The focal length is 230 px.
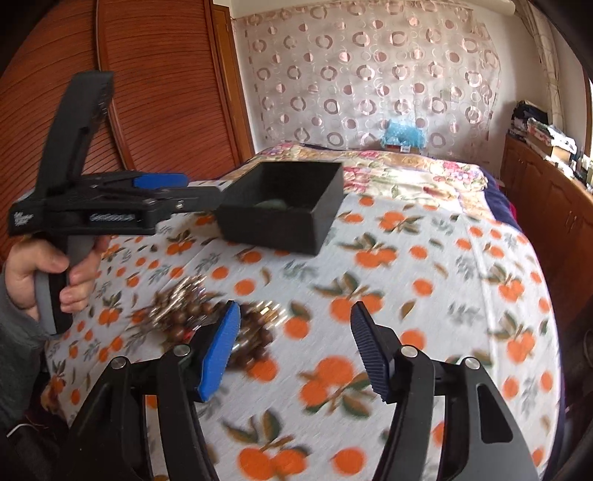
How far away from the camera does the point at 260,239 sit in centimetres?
25.2

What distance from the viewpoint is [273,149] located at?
4.535ft

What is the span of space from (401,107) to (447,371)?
2.078m

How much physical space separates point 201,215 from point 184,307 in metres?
0.204

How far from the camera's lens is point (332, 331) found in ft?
0.556

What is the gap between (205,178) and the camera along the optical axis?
3.790 feet

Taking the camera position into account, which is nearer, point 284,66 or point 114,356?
point 114,356

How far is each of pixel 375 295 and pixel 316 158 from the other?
124.6cm

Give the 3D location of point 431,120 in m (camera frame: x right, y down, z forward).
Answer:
(1.135, -1.077, 1.433)

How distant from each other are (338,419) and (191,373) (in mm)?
108

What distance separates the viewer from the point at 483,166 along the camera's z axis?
1.381 meters

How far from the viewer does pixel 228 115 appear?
3.826ft

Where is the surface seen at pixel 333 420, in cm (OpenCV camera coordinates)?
(2.5, 11.2, 11.6)

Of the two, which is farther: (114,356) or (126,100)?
(126,100)

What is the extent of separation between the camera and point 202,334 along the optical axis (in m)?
0.083

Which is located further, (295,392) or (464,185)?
(464,185)

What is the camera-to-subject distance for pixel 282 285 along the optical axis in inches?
8.40

